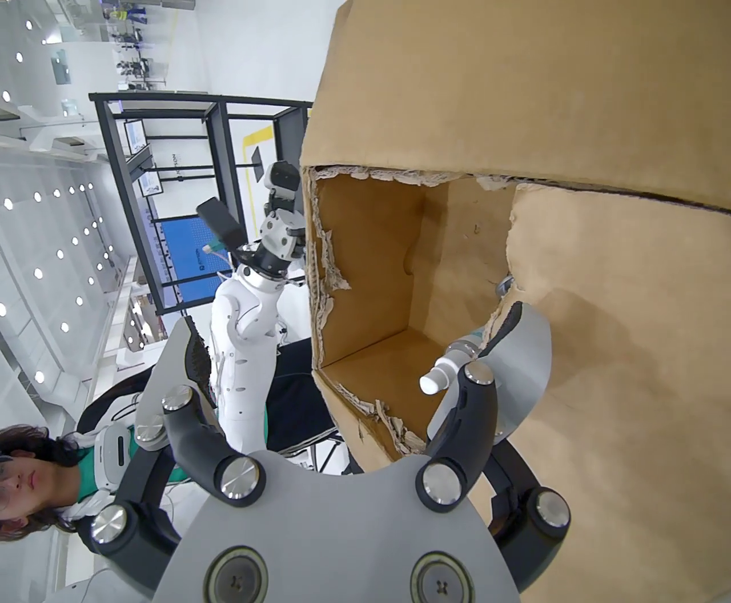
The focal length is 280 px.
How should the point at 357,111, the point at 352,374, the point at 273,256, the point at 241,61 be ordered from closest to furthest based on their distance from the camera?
the point at 357,111, the point at 352,374, the point at 273,256, the point at 241,61

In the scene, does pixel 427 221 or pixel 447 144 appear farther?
pixel 427 221

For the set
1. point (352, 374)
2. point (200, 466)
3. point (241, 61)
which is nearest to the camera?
point (200, 466)

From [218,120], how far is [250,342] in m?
0.888

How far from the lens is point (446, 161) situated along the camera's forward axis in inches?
4.64

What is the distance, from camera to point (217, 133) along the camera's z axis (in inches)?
39.38

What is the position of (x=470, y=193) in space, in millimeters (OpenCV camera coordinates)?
(120, -99, 267)

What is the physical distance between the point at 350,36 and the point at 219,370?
47.2cm

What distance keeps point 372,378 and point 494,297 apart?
6.18 inches

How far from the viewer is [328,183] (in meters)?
0.244

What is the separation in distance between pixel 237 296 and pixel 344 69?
0.358 meters

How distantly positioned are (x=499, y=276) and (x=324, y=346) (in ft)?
0.658

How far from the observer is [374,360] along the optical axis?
0.333m

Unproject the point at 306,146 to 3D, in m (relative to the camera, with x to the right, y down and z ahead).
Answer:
(-0.034, -0.115, 0.214)

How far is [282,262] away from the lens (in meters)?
0.420

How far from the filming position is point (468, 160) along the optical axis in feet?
0.362

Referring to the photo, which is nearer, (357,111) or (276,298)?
(357,111)

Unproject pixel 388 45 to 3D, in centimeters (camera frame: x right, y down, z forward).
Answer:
(2.0, -12.7, 13.4)

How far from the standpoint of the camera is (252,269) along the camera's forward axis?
42.2 cm

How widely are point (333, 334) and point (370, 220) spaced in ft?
0.434

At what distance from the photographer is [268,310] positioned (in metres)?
0.461

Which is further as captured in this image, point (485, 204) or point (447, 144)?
point (485, 204)

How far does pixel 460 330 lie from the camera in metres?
0.325
